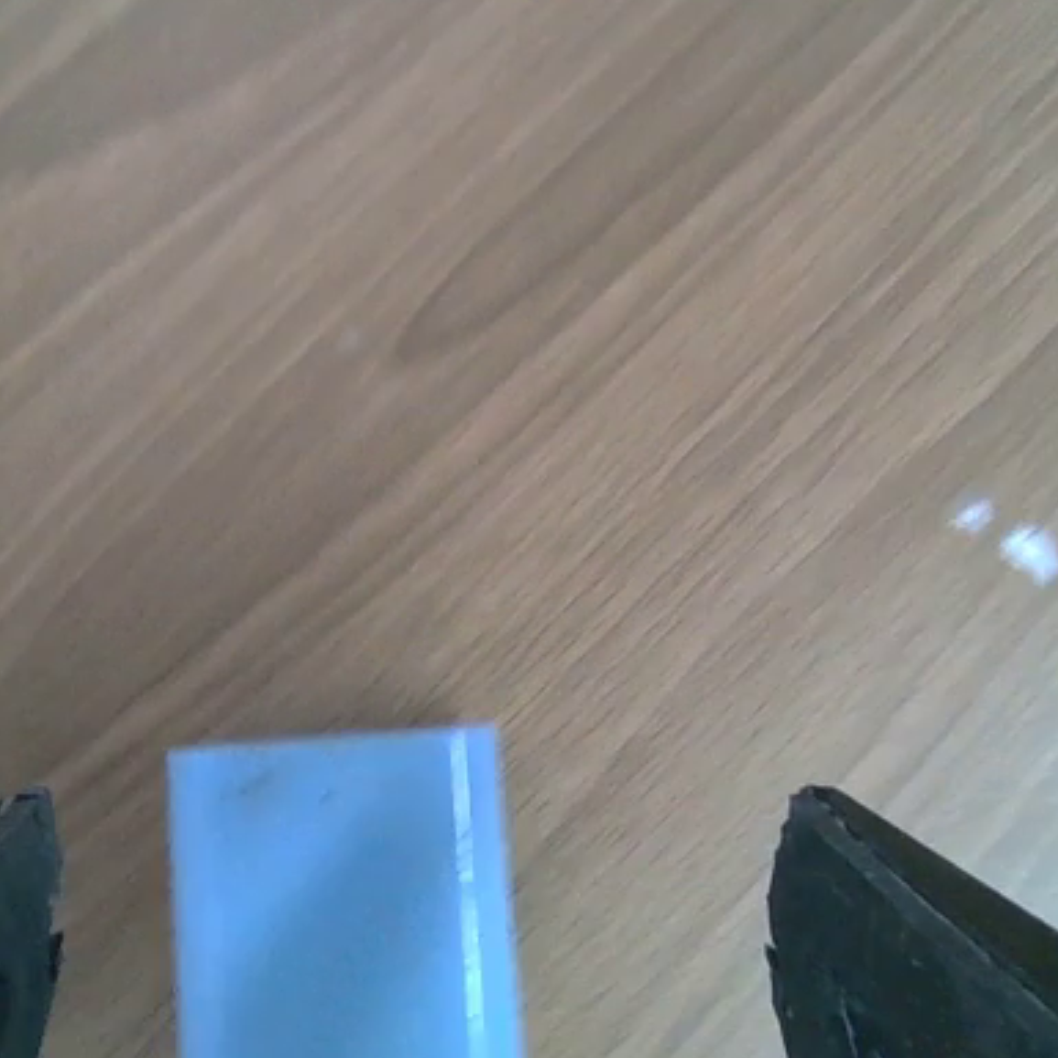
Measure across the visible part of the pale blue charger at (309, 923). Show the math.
Physical span ≈ 4.0 cm
Endpoints: (175, 934), (510, 909)
Span in the image = √((510 - 175)² + (934 - 909)²) = 336 px
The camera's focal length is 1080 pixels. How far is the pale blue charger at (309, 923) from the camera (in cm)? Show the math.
Depth = focal length · physical span / span in the image = 1080 · 4.0 / 336 = 12.9 cm
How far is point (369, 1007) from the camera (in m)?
0.124
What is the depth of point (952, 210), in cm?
17.7
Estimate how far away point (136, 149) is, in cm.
17.9
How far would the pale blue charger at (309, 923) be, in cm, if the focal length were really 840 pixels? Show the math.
Depth = focal length · physical span / span in the image = 840 · 4.0 / 336 = 10.0 cm
